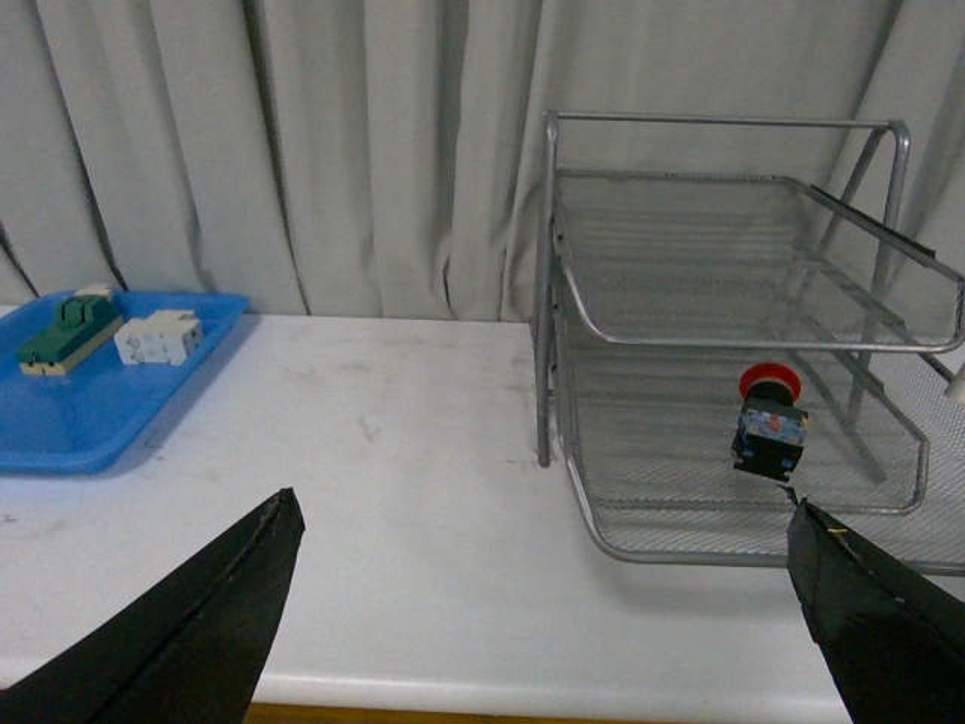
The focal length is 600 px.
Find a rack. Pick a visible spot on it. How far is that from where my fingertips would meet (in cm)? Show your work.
Where the fingertips would meet: pixel (535, 497), depth ≈ 10.2 cm
Rack: pixel (795, 272), depth ≈ 66.8 cm
Forward = object depth − fingertip depth = 66.8 − 10.2 = 56.6 cm
Right of the fingertips ≈ 34.0 cm
Down from the fingertips ≈ -13.2 cm
Straight-line distance = √(forward² + right² + down²) = √(56.6² + 34.0² + (-13.2)²) = 67.3 cm
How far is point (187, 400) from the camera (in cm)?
59.0
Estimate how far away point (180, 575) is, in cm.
7.7
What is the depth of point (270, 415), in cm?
56.9
